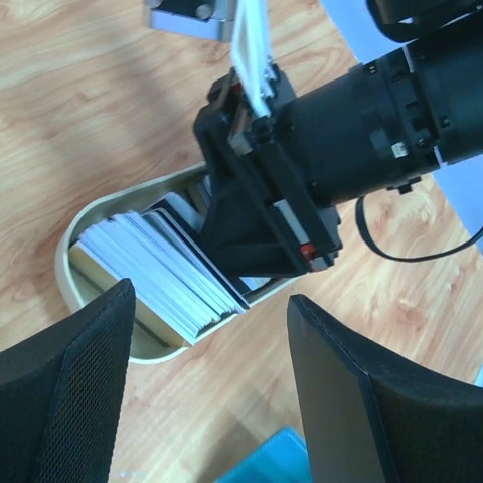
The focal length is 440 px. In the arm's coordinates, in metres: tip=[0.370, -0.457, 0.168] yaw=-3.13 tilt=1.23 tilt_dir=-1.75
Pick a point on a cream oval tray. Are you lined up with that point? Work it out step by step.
Cream oval tray: pixel (151, 351)
Going straight down, the gripper lands at: (100, 335)
Gap right in the image ≈ 0.021 m
Gap up in the image ≈ -0.010 m
Image right, in the arm's axes = (cos(yaw), sin(yaw)) = (cos(-3.13), sin(-3.13)) = (-1.000, -0.012)
Image up, in the arm's axes = (-sin(yaw), cos(yaw)) = (0.012, -1.000)
Move = gap right * image right + gap up * image up = 0.021 * (-1.000, -0.012) + (-0.010) * (0.012, -1.000) = (-0.021, 0.010) m
New position = tip + move = (0.370, -0.457) + (-0.021, 0.010) = (0.349, -0.447) m
Distance to move = sqrt((-0.021)^2 + 0.010^2) = 0.023 m
Lined up (within 0.02 m)? 0.023 >= 0.02, so no
